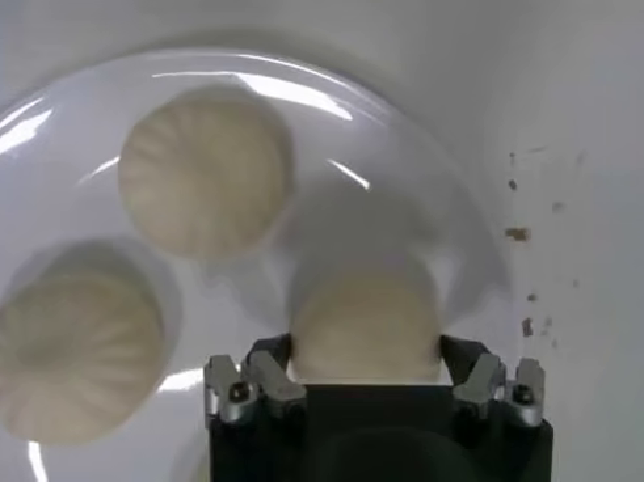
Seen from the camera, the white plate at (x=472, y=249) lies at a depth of 227 millimeters.
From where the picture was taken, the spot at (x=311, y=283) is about 235 millimeters away.
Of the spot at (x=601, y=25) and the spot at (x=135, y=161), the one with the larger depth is the spot at (x=601, y=25).
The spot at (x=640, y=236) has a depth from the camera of 252 millimeters.
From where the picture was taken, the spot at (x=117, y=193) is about 228 millimeters away.
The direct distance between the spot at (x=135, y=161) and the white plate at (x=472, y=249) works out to 177 millimeters.
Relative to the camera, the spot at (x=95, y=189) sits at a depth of 226 millimeters.
